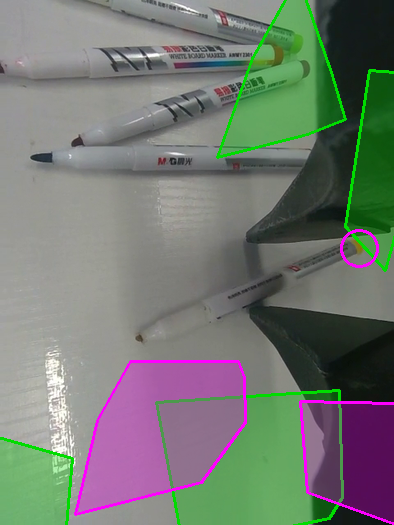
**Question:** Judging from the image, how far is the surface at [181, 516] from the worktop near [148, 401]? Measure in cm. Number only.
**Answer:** 4.8

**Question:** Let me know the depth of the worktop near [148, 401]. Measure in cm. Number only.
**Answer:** 12.3

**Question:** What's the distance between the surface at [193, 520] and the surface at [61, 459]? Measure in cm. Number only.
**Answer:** 6.1

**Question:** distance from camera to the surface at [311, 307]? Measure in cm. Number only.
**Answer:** 16.4

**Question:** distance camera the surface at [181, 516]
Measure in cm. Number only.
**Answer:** 12.5

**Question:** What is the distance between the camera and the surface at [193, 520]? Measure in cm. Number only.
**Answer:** 12.7

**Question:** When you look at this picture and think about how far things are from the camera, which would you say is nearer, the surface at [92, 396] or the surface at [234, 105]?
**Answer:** surface at [92, 396]

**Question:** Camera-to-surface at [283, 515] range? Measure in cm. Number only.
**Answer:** 14.5

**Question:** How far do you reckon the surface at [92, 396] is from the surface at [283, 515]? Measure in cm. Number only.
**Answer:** 10.8

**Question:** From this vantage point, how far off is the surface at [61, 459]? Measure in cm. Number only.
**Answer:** 10.8

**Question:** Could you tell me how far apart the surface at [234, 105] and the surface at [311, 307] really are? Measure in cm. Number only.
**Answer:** 10.7

